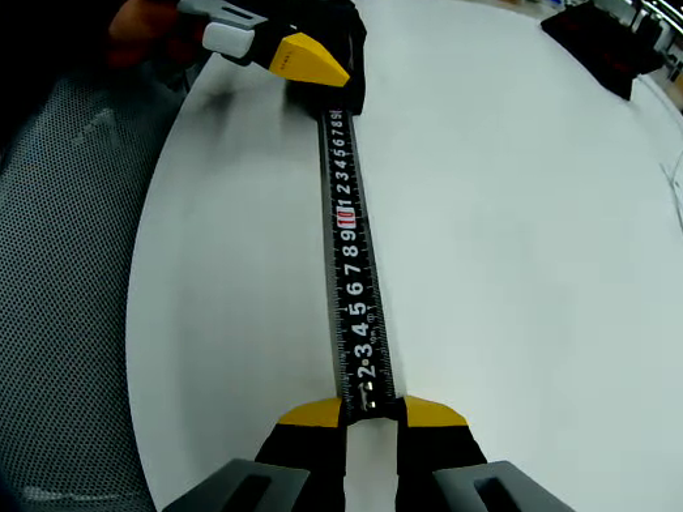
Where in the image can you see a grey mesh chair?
(43, 320)

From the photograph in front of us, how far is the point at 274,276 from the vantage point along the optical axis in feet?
0.49

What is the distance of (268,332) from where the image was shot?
13.8cm

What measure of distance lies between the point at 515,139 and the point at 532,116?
4.3 cm

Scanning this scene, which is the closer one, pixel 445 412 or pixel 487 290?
pixel 445 412

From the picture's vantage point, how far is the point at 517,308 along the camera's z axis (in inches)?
4.92

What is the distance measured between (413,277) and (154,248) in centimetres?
17.5

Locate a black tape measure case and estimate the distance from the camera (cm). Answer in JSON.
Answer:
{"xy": [349, 38], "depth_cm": 15.2}

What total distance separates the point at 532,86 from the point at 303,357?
0.30 meters

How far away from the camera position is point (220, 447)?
4.65 inches

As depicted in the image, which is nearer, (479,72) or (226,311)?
(226,311)

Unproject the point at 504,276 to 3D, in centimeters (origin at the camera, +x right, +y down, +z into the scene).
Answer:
(8.9, 1.1, 13.2)

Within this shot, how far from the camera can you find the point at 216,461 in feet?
0.38

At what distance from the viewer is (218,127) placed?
0.20 m

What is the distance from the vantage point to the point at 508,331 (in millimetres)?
122

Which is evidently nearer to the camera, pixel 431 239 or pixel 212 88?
pixel 431 239

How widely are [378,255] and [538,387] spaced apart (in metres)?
0.12

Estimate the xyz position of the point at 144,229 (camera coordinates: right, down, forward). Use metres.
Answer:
(-0.155, -0.021, 0.175)

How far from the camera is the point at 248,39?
12.2 centimetres
